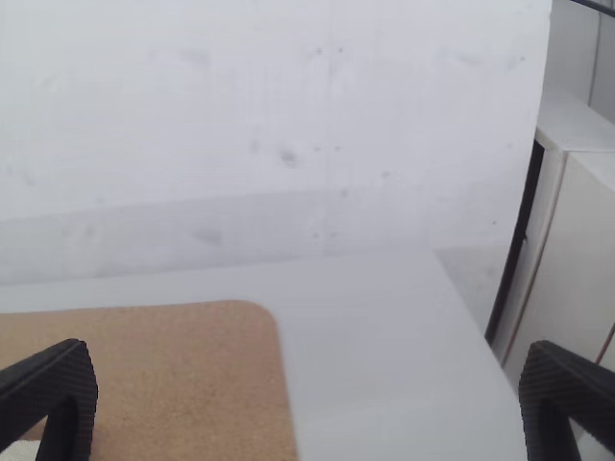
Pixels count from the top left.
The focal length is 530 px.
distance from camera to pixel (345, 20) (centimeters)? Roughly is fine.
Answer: About 53 cm from the camera.
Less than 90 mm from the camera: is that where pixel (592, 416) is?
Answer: Yes.
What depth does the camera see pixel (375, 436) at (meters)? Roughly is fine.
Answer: It's about 0.37 m away.
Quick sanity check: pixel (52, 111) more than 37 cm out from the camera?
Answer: Yes.
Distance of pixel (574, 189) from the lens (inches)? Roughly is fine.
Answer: Depth: 31 in.
